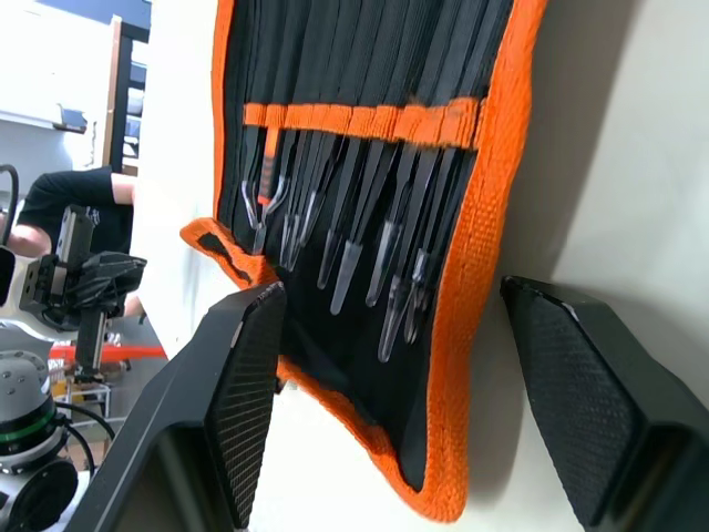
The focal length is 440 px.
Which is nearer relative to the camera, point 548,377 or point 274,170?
point 548,377

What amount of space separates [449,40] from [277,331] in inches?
3.07

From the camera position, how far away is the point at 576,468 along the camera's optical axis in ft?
0.24

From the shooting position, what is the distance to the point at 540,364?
0.09 metres

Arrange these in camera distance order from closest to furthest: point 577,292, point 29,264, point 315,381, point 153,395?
point 153,395 → point 577,292 → point 315,381 → point 29,264

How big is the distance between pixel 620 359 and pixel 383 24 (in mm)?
104

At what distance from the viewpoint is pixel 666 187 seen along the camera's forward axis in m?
0.08

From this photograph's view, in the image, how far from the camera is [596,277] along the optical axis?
0.09m

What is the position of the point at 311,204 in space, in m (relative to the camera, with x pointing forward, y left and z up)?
(0.157, 0.015, 0.020)

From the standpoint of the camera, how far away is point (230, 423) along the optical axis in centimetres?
6.4

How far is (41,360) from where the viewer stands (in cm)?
36.6

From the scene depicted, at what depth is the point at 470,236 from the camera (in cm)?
9.3

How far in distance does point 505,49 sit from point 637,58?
0.03 m

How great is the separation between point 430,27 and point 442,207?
45 millimetres

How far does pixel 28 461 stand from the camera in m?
0.37

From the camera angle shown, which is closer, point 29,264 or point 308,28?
point 308,28

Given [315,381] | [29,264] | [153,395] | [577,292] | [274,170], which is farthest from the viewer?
[29,264]

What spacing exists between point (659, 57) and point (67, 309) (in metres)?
0.33

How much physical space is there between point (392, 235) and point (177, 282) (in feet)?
1.11

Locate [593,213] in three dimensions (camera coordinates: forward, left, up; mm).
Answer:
(89, -49, 10)

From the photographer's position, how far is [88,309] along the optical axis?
285 mm

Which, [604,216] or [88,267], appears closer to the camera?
[604,216]

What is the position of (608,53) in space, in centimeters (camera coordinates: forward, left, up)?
(8.7, -5.1, 4.2)
